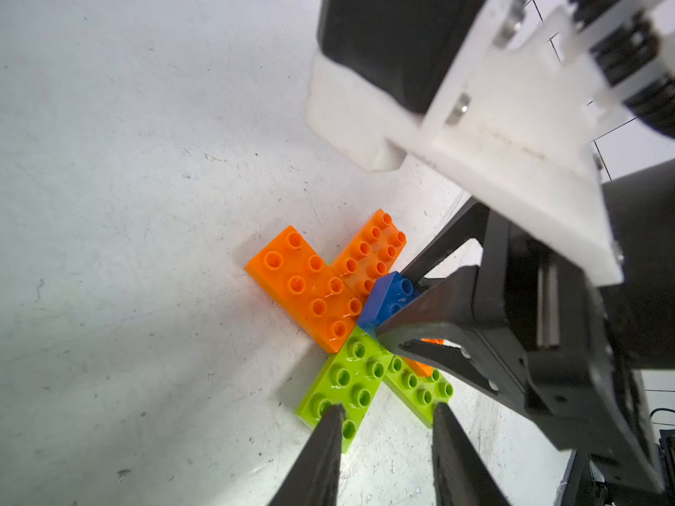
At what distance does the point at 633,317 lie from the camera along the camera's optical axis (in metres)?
0.064

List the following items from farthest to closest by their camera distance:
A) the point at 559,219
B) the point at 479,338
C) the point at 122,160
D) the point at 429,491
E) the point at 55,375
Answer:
1. the point at 429,491
2. the point at 122,160
3. the point at 55,375
4. the point at 479,338
5. the point at 559,219

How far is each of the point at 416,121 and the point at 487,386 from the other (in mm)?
107

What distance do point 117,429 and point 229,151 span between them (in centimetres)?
13.0

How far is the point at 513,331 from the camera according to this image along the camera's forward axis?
7.2 centimetres

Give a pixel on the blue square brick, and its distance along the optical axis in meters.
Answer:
(391, 294), 0.150 meters

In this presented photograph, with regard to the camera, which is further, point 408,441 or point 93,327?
point 408,441

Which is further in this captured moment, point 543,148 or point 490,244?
point 490,244

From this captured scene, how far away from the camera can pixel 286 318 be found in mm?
161

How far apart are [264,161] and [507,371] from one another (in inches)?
6.47

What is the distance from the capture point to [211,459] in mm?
127

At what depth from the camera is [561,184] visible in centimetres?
6.3

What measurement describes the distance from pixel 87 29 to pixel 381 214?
0.172 m

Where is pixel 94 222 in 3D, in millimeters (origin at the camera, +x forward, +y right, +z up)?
(131, -99, 12)

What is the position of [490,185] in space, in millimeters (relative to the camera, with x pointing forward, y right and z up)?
(60, 35, 14)

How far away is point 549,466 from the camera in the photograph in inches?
10.03

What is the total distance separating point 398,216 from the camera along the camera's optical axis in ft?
0.776

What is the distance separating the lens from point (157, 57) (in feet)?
0.544
